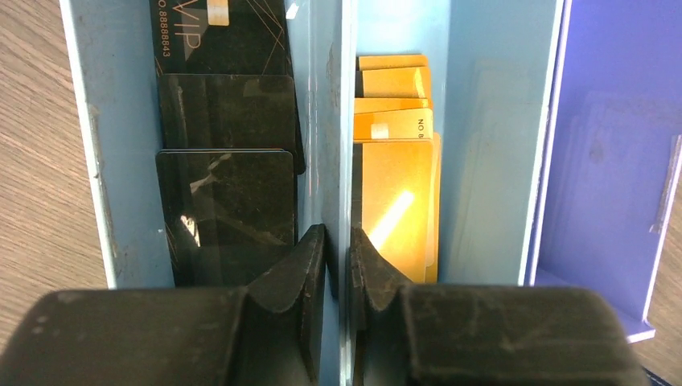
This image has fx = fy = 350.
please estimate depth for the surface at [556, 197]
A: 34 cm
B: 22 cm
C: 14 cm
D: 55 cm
B
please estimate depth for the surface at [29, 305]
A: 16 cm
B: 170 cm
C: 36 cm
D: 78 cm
A
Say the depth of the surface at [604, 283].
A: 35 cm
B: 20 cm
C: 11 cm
B
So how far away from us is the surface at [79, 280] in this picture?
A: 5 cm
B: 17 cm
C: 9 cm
B
